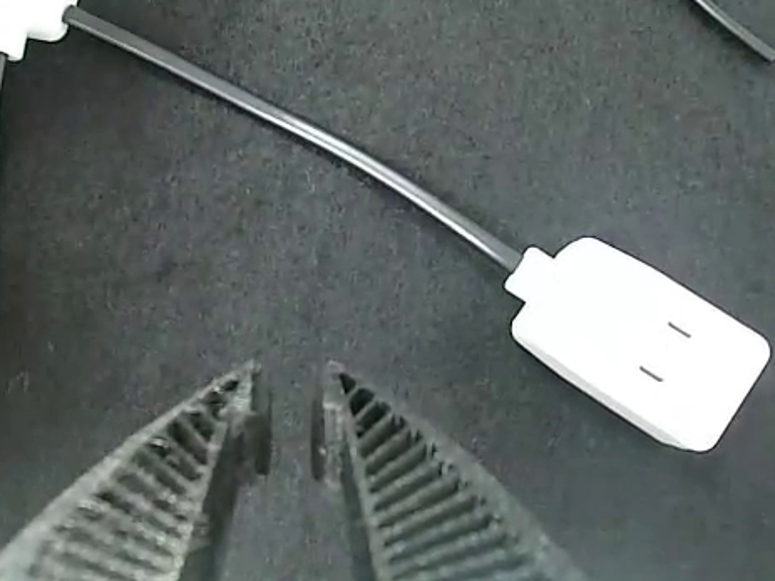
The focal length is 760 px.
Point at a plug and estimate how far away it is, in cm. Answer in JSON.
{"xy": [635, 339], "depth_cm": 16.8}
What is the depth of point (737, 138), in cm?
19.0
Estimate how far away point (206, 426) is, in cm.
11.6
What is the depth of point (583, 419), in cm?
18.3
